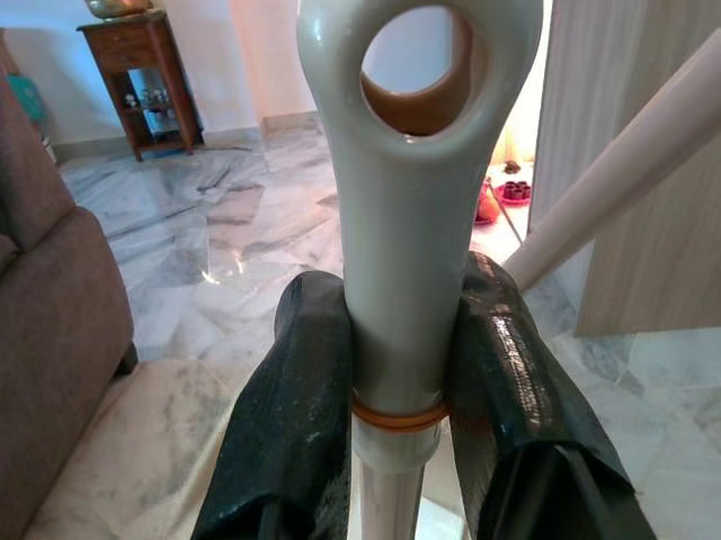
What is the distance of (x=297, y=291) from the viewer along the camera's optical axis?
0.09 meters

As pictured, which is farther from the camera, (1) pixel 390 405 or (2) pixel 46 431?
(2) pixel 46 431

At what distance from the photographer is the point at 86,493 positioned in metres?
0.89

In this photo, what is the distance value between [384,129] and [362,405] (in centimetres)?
5.6

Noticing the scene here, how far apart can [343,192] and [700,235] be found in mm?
1065

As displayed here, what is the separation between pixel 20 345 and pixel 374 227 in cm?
93.4

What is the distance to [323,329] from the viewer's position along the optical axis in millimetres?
76

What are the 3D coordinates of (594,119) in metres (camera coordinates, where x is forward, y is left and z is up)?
(0.881, -0.441, 0.284)

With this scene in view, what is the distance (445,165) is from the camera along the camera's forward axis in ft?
0.20

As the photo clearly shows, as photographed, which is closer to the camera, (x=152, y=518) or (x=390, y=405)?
(x=390, y=405)

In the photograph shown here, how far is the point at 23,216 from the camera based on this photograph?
32.32 inches

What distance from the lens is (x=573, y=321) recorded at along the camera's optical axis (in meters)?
1.07

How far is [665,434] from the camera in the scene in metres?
0.86

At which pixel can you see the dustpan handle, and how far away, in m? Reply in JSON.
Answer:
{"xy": [410, 169], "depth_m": 0.060}

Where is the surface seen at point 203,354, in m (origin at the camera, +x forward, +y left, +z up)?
(1.177, 0.413, -0.224)

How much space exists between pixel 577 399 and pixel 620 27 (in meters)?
0.91

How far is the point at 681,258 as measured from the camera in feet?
3.07
